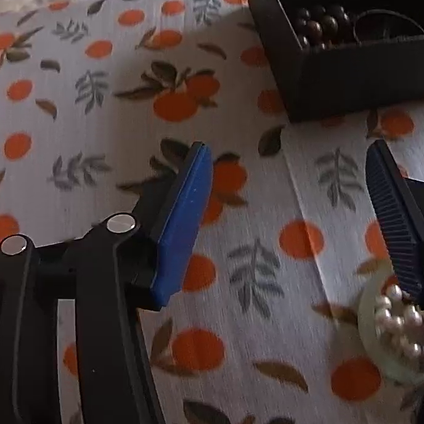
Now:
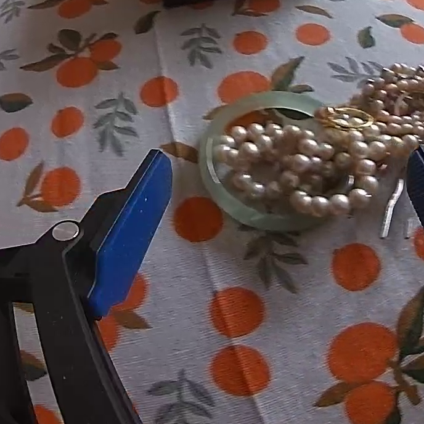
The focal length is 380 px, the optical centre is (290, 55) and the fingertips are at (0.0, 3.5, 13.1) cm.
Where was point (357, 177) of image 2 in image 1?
out of view
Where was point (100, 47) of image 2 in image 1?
[220, 172]
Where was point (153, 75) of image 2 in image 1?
[291, 217]
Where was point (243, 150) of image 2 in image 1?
[407, 318]
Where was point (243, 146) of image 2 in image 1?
[405, 312]
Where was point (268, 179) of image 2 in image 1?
out of view
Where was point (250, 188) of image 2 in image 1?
[406, 348]
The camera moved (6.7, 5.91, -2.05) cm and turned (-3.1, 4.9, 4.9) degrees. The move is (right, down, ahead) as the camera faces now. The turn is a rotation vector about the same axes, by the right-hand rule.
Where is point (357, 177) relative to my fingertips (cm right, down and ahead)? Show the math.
Same point in image 1: out of view, so can't triangulate
Depth ≈ 14.3 cm
Right of the camera ≈ 2.7 cm
Down from the camera ≈ 4.8 cm
Offset = (right, down, depth) − fingertips = (2.7, 4.8, 14.3) − (0.0, 3.5, 13.1) = (2.7, 1.3, 1.2) cm
Between the fingers? maybe
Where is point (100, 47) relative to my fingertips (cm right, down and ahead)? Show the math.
Same point in image 1: (220, 172)
Lens distortion: noticeable, but triangulation still works here
Corrected for the turn = (220, 172) rotated by (3.1, -4.9, -4.9) degrees = (197, 159)
Disparity in y = 159 − 47 = 112 px
Pixels from centre = 159 − 55 = 104 px
Depth = (focal length × move down − pixels from centre × move ahead) ÷ disparity = (380 × 5.91 − 104 × (-2.05)) ÷ 112 = (2245.8 − (-213.2)) ÷ 112 = 2459 ÷ 112 = 22.0 cm
Right of the camera ≈ -12.0 cm
Down from the camera ≈ -0.5 cm
Offset = (right, down, depth) − fingertips = (-12.0, -0.5, 22.0) − (0.0, 3.5, 13.1) = (-12.0, -4.0, 8.9) cm
Between the fingers? no
